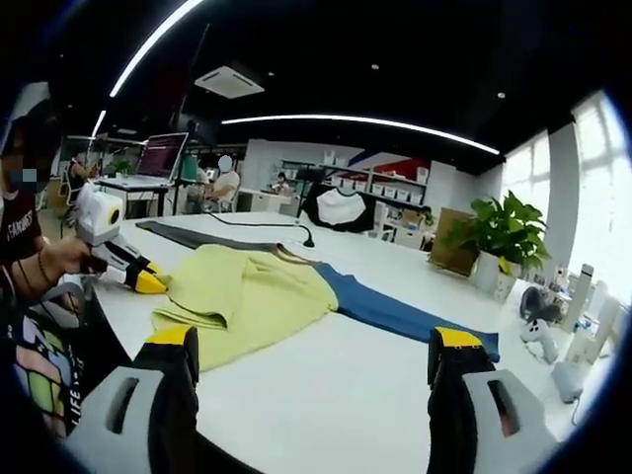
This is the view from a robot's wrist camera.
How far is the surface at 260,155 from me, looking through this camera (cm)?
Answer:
612.1 cm
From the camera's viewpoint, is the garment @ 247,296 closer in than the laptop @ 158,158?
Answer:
Yes
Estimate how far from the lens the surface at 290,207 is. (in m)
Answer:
4.369 m
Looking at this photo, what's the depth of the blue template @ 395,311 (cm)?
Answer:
33.4 cm
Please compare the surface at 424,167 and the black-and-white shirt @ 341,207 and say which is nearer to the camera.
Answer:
The black-and-white shirt @ 341,207
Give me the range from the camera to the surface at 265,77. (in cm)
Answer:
249.4 cm
